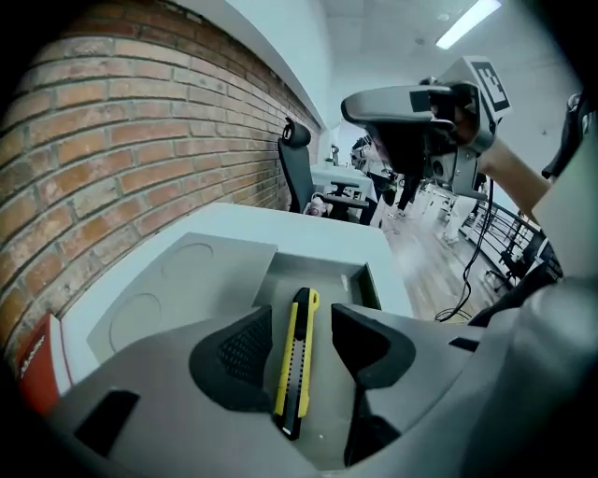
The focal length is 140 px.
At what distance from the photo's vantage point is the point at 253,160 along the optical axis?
2.150 ft

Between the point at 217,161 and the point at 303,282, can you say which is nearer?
the point at 303,282

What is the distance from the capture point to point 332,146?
2.52 m

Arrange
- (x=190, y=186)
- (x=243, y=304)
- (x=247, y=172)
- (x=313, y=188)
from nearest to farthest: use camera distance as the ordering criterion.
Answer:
1. (x=243, y=304)
2. (x=190, y=186)
3. (x=247, y=172)
4. (x=313, y=188)

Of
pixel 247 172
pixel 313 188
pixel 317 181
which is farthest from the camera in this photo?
pixel 317 181

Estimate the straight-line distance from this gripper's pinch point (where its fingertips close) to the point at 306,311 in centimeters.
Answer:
5.4

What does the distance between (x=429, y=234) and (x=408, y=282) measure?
61.59 inches

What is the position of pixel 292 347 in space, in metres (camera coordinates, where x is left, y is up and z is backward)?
(0.007, -0.109, -0.120)

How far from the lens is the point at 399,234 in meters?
1.85

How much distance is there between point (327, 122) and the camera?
1.88m

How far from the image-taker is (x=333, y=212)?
720 millimetres

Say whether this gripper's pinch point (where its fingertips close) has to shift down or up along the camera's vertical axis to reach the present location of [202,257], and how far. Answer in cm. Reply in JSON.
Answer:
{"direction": "up", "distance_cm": 2.8}

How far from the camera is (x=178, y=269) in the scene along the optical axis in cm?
14.9

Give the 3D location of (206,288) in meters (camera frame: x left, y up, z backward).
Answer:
(0.103, -0.055, -0.135)

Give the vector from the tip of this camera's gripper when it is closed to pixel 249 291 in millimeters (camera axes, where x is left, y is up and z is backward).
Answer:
(61, -3, -29)

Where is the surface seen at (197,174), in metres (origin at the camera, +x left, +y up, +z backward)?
(0.333, 0.211, -0.379)

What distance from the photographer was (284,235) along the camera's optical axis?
31.6 cm

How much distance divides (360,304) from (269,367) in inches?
5.45

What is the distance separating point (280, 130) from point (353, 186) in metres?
0.70

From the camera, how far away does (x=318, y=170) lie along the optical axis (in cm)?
145.8

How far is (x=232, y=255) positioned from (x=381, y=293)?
228 millimetres

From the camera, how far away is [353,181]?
1258 mm

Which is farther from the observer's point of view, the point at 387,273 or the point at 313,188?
the point at 313,188

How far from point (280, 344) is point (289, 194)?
128.5cm

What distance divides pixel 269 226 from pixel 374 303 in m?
0.28

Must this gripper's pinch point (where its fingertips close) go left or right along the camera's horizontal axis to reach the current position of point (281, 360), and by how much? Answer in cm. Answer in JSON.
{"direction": "left", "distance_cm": 2.7}

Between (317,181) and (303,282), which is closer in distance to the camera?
(303,282)
